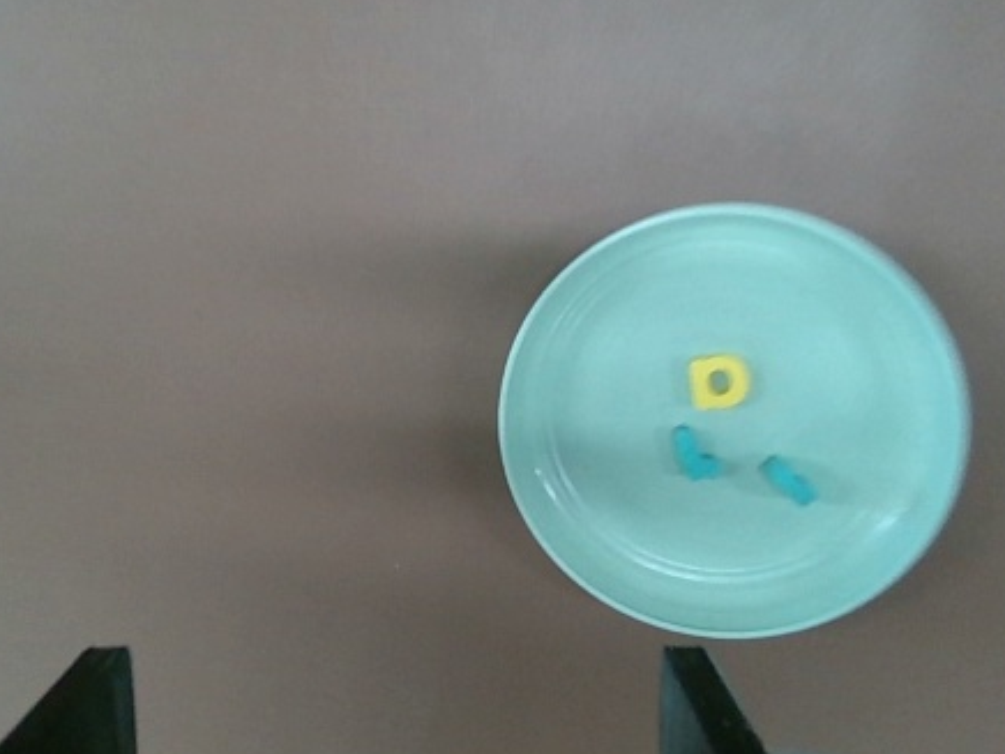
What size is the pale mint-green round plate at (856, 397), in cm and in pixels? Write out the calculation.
True span ≈ 19.8 cm
Opposite edges: (501, 421), (969, 421)
Span in pixels = 969 − 501 = 468 px
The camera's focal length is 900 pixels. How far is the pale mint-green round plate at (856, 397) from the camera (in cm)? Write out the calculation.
Depth = focal length × true span / span in pixels = 900 × 19.8 / 468 = 38.1 cm
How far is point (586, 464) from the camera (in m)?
0.425
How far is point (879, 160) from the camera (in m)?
0.378
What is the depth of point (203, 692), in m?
0.507
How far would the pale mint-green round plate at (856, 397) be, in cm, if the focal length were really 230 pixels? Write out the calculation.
Depth = focal length × true span / span in pixels = 230 × 19.8 / 468 = 9.7 cm
